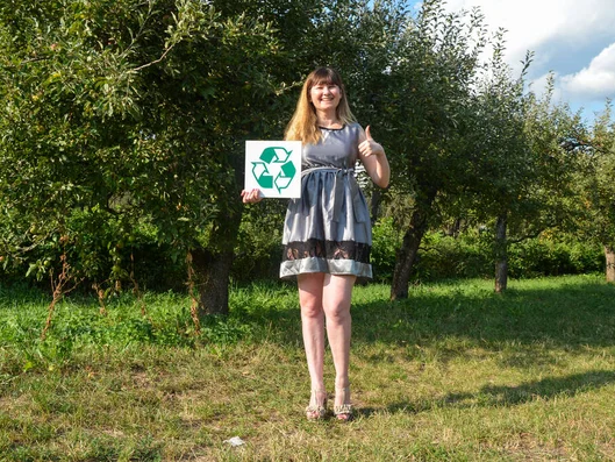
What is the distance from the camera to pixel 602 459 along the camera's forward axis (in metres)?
3.33

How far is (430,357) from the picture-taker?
6.03m

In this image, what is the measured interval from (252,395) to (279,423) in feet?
2.15

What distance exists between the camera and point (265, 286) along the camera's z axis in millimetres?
12632

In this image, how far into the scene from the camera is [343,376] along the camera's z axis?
3.89 m

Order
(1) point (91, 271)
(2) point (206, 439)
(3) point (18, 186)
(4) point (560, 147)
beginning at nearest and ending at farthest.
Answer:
(2) point (206, 439) < (3) point (18, 186) < (1) point (91, 271) < (4) point (560, 147)

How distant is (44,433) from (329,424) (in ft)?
5.47

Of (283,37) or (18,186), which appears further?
(283,37)

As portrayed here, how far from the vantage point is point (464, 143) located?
796 cm

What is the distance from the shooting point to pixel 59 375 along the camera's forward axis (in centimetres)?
461

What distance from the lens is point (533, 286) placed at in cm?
1583

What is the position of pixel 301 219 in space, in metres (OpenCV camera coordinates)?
(-0.04, -0.07, 3.98)

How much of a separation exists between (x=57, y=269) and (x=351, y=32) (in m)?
6.92

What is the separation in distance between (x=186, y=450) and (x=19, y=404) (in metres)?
1.34

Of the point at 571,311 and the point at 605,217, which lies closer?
the point at 571,311

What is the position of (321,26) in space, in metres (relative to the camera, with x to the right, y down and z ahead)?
(0.16, -2.33, 7.06)

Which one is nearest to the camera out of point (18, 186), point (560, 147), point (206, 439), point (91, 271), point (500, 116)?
point (206, 439)

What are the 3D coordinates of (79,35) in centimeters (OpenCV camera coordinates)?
(-177, -152, 478)

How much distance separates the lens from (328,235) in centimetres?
388

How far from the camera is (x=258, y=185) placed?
12.6 ft

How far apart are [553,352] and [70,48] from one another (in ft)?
17.9

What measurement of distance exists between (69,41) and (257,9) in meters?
2.46

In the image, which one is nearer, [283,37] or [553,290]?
[283,37]
